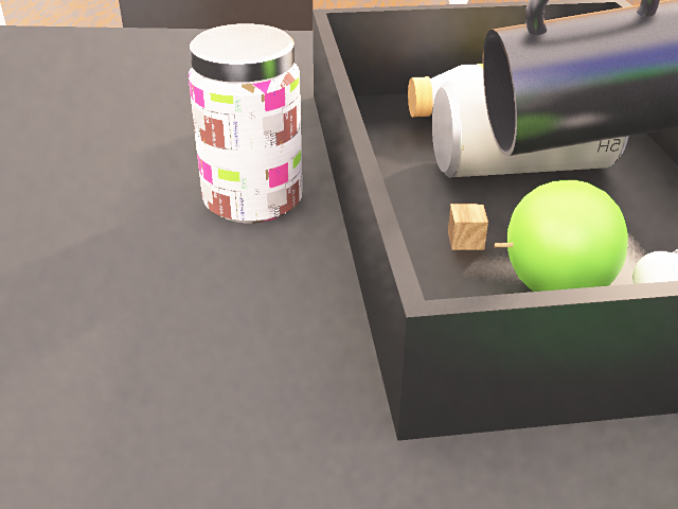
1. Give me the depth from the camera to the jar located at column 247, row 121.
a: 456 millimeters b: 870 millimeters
a
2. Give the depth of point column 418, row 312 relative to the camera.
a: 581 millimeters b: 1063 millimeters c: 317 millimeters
c
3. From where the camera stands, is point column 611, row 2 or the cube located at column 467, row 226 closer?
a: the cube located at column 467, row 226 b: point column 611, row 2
a
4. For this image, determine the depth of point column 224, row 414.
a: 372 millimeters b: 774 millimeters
a
